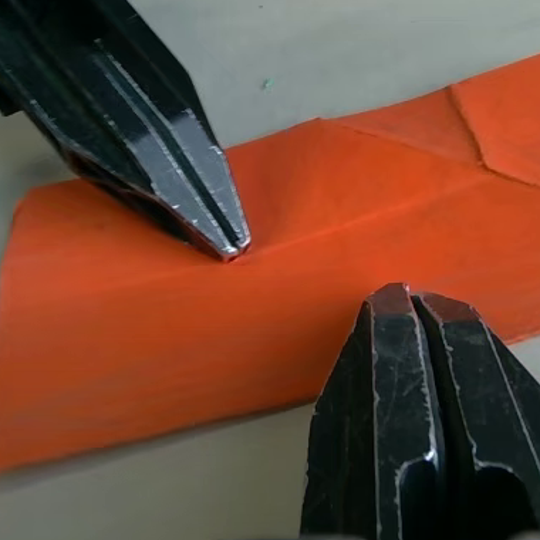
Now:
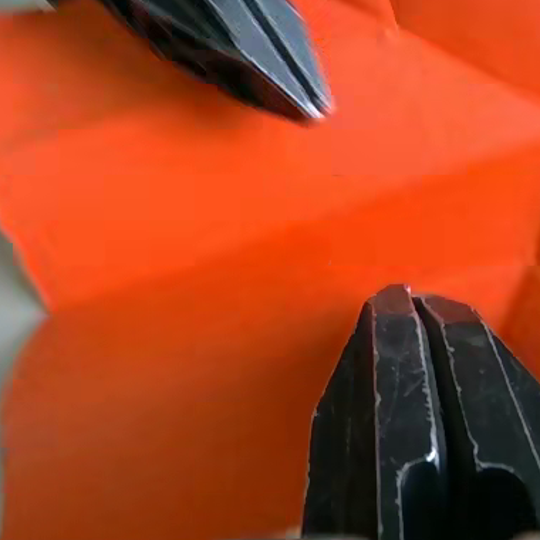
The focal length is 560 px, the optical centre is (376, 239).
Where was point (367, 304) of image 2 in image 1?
on the gripper
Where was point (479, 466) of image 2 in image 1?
on the gripper
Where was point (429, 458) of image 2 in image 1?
on the gripper
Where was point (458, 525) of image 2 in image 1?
on the gripper
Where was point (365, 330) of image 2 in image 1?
on the gripper
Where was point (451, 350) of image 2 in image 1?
on the gripper
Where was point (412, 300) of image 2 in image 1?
on the gripper
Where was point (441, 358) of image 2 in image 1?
on the gripper
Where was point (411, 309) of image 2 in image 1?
on the gripper
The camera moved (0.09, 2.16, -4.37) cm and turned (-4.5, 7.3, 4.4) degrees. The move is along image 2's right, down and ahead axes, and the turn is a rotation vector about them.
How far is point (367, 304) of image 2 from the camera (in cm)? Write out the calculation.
Same point in image 1: it moves with the camera, so can't triangulate
Depth by eye ≈ 8.1 cm
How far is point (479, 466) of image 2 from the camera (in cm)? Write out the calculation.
Same point in image 1: it moves with the camera, so can't triangulate
Depth by eye ≈ 5.7 cm
